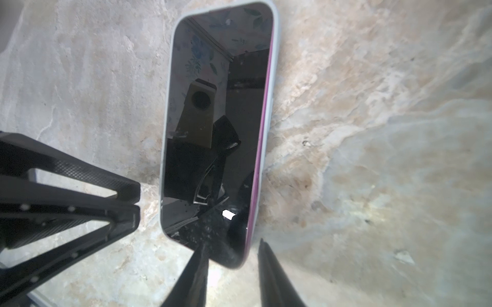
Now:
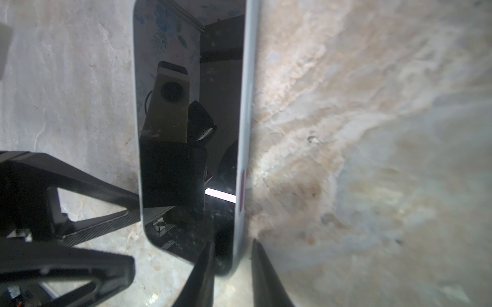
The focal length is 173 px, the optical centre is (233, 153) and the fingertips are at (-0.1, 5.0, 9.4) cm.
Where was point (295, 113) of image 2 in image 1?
[293, 123]
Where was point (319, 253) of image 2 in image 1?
[309, 234]
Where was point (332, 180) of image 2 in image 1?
[320, 175]
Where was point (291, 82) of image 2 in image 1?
[291, 99]
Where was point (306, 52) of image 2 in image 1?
[303, 78]
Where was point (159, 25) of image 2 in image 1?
[194, 53]
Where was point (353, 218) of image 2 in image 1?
[335, 204]
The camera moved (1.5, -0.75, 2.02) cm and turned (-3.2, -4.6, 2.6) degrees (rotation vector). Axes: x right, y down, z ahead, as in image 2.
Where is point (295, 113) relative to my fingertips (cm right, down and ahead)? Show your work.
Same point in image 1: (293, 123)
Lens distortion: small
With the camera's turn undone = (293, 123) rotated by (3.2, 4.6, -2.6) degrees = (308, 109)
Parallax in x = 308 - 295 = 13 px
Pixels from centre = 308 - 233 = 75 px
Depth = (focal length * move right - pixels from centre * move ahead) / parallax = (173 * 1.5 - 75 * 2.02) / 13 = (259.5 - 151.5) / 13 = 108 / 13 = 8.3 cm
Right of the camera = (x - centre x) * depth / focal length = (295 - 233) * 8.3 / 173 = 3.0 cm
Down from the camera = (y - centre y) * depth / focal length = (113 - 153) * 8.3 / 173 = -1.9 cm
Offset = (right, down, depth) - fingertips = (3.0, -1.9, 8.3) - (-0.1, 5.0, 9.4) = (3.1, -6.9, -1.1) cm
Is that point where the fingertips would close? no
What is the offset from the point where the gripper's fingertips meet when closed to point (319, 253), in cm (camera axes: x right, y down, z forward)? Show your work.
Same point in image 1: (309, 234)
Lens distortion: small
With the camera's turn undone = (309, 234) rotated by (3.2, 4.6, -2.6) degrees = (328, 222)
Parallax in y = 222 - 253 = -31 px
Pixels from centre = 222 - 153 = 69 px
Depth = (focal length * move down - pixels from centre * move ahead) / parallax = (173 * (-0.75) - 69 * 2.02) / (-31) = (-129.75 - 139.38) / (-31) = -269.13 / (-31) = 8.7 cm
Right of the camera: about 4.4 cm
Down from the camera: about 4.7 cm
Offset = (right, down, depth) - fingertips = (4.4, 4.7, 8.7) - (-0.1, 5.0, 9.4) = (4.5, -0.3, -0.7) cm
Is that point where the fingertips would close? maybe
